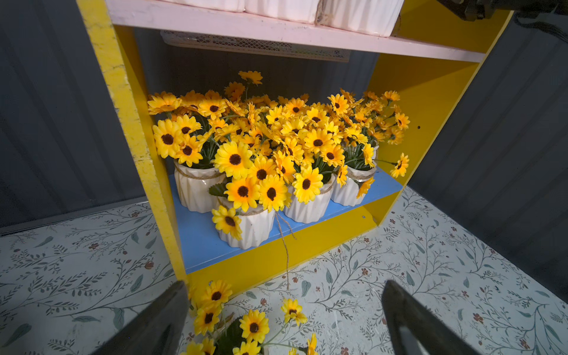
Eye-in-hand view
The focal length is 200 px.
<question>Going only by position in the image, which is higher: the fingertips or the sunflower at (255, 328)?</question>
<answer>the fingertips</answer>
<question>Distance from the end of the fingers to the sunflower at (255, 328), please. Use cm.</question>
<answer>19.3 cm</answer>
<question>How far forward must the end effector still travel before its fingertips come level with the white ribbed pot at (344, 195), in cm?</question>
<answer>26.4 cm</answer>
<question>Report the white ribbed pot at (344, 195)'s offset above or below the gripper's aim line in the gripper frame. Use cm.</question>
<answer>down 11.4 cm</answer>
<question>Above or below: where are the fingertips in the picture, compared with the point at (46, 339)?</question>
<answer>above</answer>
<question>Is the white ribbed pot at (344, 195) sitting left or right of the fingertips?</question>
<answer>right</answer>
